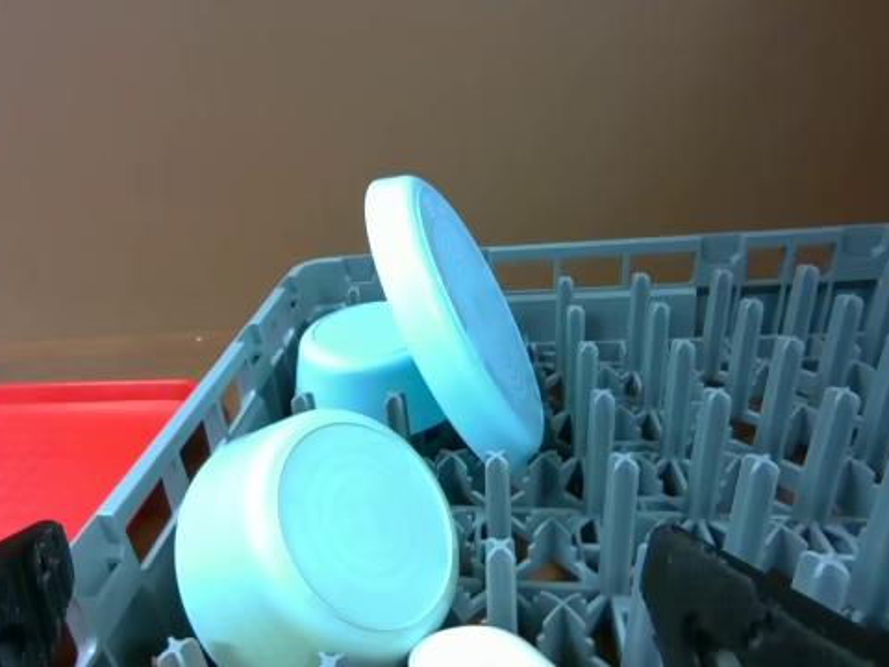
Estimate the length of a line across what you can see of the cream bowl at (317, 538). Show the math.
Actual size ≈ 11.5 cm
Edge pixels: (174, 548), (454, 527)
Apparent size = sqrt((454 - 174)^2 + (548 - 527)^2) = 281 px
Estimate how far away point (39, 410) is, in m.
0.546
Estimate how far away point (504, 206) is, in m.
0.576
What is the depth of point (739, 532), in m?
0.258
